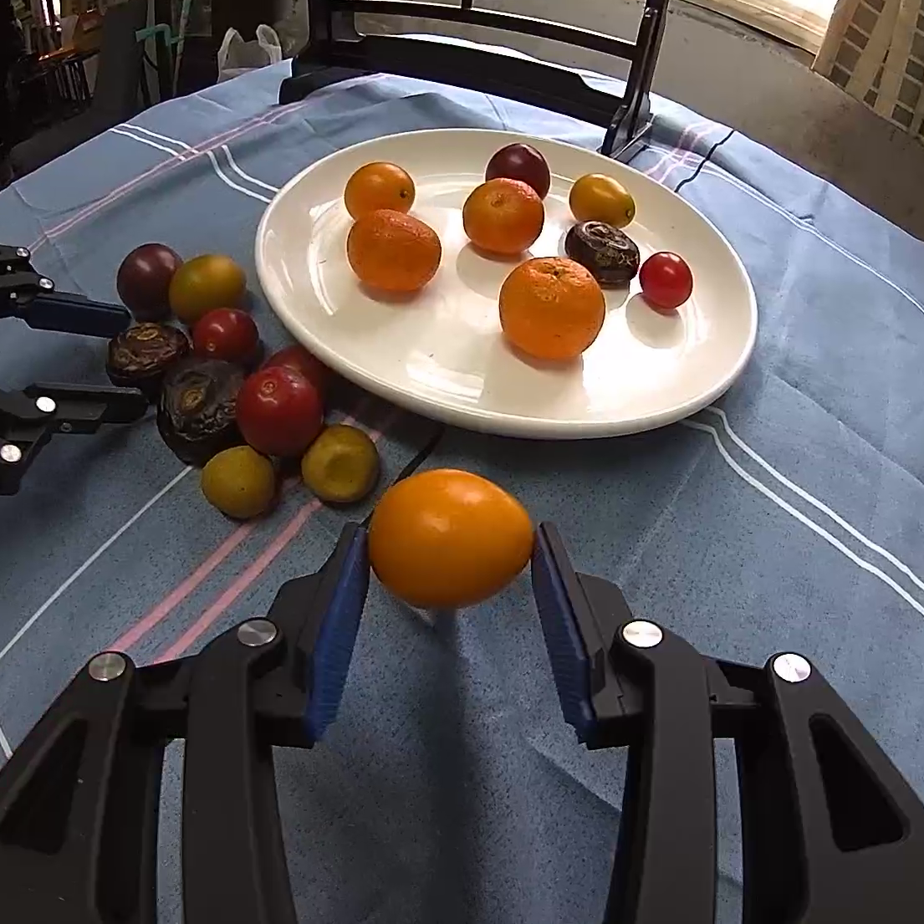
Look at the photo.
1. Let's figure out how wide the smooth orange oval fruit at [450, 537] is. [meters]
0.038 m
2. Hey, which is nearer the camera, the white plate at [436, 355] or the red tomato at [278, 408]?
The red tomato
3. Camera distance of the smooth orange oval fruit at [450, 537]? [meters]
0.110 m
